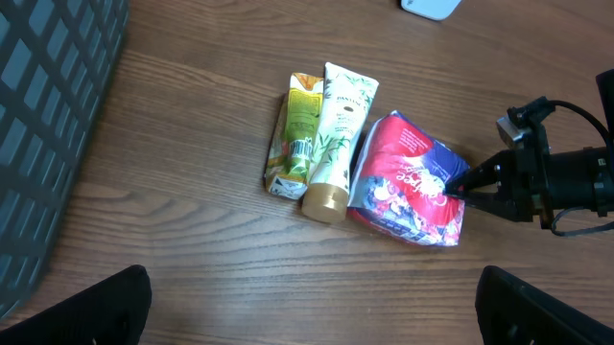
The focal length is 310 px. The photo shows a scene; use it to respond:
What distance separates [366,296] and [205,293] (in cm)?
17.2

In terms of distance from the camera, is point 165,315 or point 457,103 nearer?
point 165,315

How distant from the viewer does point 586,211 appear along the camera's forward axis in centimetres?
47.8

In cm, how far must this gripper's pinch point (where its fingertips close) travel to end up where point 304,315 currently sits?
25.7

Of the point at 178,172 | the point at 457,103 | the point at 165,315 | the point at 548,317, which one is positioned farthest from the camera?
the point at 457,103

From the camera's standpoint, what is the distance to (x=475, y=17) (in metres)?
0.550

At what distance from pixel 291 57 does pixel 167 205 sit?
24.4cm

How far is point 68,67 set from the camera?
0.720ft

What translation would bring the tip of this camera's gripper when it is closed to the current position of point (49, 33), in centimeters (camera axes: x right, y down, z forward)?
(-15.9, -12.0, 9.5)

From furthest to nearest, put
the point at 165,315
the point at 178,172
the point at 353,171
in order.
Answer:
the point at 353,171
the point at 178,172
the point at 165,315

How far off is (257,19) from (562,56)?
0.576 meters

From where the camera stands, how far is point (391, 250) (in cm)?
37.3

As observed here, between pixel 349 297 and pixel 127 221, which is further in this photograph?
pixel 349 297

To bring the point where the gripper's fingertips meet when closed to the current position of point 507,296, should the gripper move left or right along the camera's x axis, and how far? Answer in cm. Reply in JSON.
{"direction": "right", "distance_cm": 4.9}

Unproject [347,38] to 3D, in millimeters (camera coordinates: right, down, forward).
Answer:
(58, -196, 454)

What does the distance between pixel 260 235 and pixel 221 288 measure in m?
0.066

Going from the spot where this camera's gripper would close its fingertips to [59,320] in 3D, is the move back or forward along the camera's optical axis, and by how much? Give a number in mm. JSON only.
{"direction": "back", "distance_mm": 31}

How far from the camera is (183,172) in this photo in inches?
13.18

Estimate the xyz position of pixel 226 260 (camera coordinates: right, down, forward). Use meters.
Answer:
(-0.084, 0.090, 0.320)

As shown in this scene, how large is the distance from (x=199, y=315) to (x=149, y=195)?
131mm

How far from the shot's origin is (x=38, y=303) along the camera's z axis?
27.0cm

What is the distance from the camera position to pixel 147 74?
0.357 m

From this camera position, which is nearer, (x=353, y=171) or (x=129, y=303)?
(x=129, y=303)

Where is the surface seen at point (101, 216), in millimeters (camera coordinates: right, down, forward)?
(-203, 42, 302)

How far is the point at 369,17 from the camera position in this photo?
47.9 centimetres

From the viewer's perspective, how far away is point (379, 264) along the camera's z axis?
0.363 metres

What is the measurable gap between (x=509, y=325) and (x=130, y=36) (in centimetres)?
43.6
